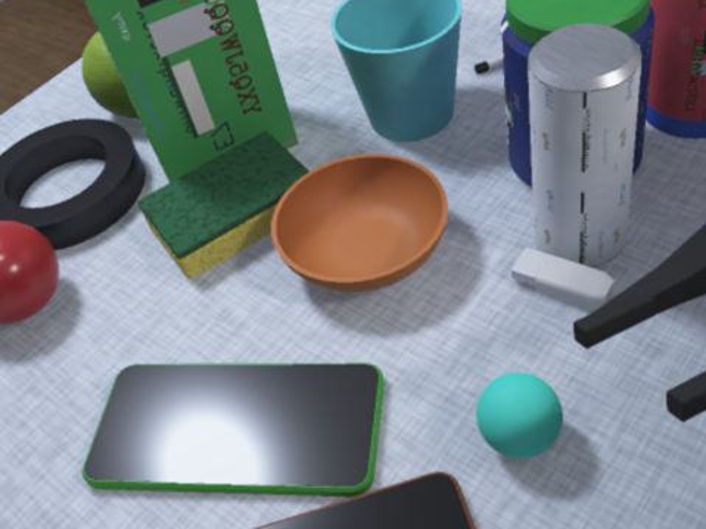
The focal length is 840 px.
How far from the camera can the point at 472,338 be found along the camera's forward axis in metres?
0.465

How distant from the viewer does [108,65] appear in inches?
24.08

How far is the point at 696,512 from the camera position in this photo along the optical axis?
0.381m

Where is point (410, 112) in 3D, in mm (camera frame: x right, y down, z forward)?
(39, -102, 561)

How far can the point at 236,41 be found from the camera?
20.91 inches

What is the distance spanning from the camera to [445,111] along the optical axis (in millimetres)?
576

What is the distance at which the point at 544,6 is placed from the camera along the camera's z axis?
0.448m

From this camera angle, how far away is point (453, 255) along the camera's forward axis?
1.667ft

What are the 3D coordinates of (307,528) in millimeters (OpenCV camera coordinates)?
(-22, 125, 400)

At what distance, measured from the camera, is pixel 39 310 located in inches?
20.63

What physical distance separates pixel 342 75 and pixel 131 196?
7.45 inches

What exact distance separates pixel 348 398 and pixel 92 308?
191mm
